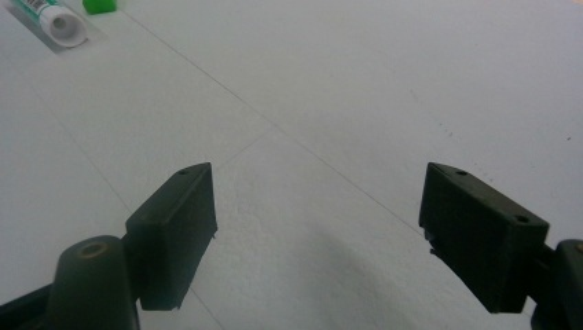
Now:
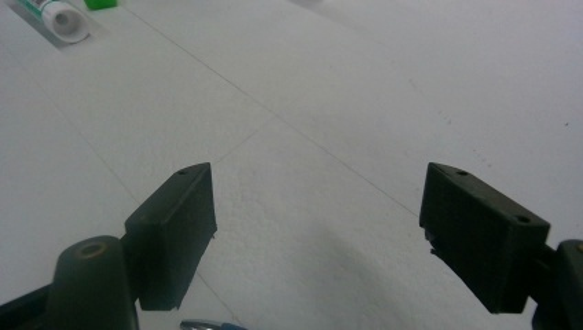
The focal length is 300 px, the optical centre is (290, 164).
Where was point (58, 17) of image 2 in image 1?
[56, 21]
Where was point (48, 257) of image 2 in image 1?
[37, 269]
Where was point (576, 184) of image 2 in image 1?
[578, 201]
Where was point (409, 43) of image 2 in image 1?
[409, 53]
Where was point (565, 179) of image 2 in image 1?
[567, 195]
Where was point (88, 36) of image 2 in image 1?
[86, 40]
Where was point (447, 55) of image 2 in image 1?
[448, 66]
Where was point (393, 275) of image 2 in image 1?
[392, 293]
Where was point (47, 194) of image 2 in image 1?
[38, 202]
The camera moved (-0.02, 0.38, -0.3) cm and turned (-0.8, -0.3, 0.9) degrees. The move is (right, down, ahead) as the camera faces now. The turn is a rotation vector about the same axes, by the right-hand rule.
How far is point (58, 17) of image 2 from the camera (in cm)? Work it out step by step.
In image 1: (56, 21)
Lens distortion: small
Without the rotation = (56, 21) rotated by (0.8, 0.3, -0.9) degrees = (55, 20)
Disparity in x = 55 - 58 = -3 px, too small to triangulate
Depth: about 21.6 cm
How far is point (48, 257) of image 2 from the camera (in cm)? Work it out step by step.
In image 1: (37, 269)
Lens distortion: small
Without the rotation = (37, 269) rotated by (0.8, 0.3, -0.9) degrees = (43, 268)
Disparity in y = 268 - 257 = 11 px
Pixels from centre = 268 - 164 = 104 px
Depth = (focal length * move down - pixels from centre * move ahead) / disparity = (300 * 0.38 - 104 * (-0.3)) / 11 = (114 - (-31.2)) / 11 = 145.2 / 11 = 13.2 cm
